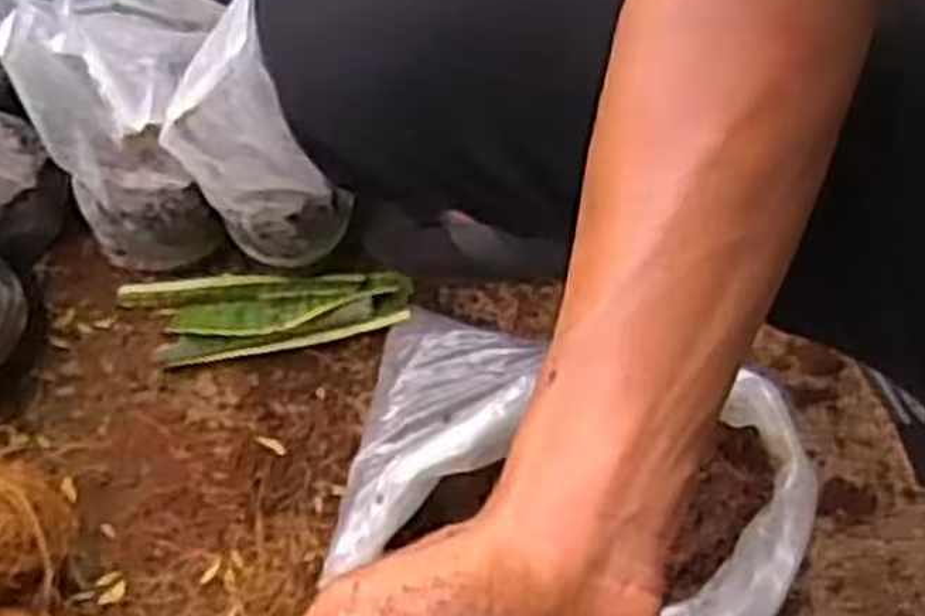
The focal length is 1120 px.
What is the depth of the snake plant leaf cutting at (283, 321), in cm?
79.2
